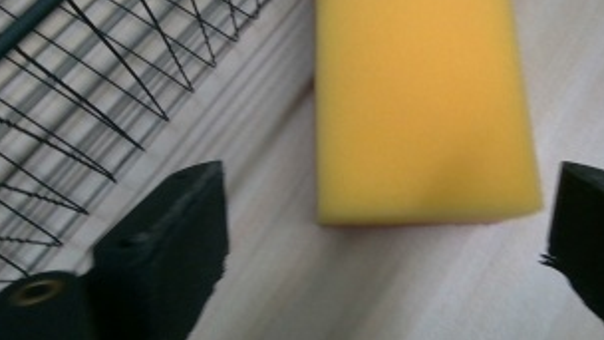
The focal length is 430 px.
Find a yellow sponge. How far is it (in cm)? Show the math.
Position in the image: (426, 160)
Edge pixels: (316, 72), (518, 70)
Apparent size = √((518 - 316)² + (72 - 70)²) = 202 px
Actual size ≈ 6.7 cm
Distance = focal length × actual size / apparent size = 430 × 6.7 / 202 = 14.3 cm
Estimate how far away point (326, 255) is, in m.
0.15
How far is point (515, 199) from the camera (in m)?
0.13
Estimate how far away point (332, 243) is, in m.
0.15
